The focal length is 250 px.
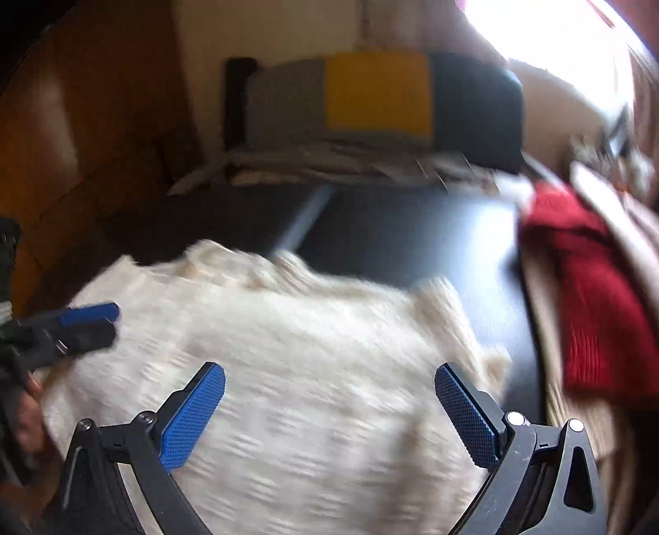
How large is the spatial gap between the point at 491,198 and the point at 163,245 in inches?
22.75

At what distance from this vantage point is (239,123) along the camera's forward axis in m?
0.919

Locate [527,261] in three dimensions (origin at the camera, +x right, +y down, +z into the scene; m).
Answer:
(0.244, -0.027, 0.234)

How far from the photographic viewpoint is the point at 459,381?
89 mm

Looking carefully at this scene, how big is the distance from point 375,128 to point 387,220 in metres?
0.654

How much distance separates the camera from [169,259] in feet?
1.047

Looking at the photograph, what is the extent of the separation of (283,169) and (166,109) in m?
0.827

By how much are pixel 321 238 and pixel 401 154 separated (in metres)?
0.608

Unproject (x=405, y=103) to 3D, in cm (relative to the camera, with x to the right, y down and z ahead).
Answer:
(27.6, -63.8, 69.2)

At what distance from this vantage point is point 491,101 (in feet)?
1.902

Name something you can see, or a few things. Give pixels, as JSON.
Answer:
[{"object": "red knitted cloth", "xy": [593, 296]}]

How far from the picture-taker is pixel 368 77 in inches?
26.69

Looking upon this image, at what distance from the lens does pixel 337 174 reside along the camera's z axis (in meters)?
0.691

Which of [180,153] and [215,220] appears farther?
[180,153]

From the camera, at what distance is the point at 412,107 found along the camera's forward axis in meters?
0.690

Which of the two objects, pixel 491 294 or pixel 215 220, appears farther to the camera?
pixel 215 220

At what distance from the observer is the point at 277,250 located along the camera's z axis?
296 millimetres

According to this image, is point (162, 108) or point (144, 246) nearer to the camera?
point (144, 246)
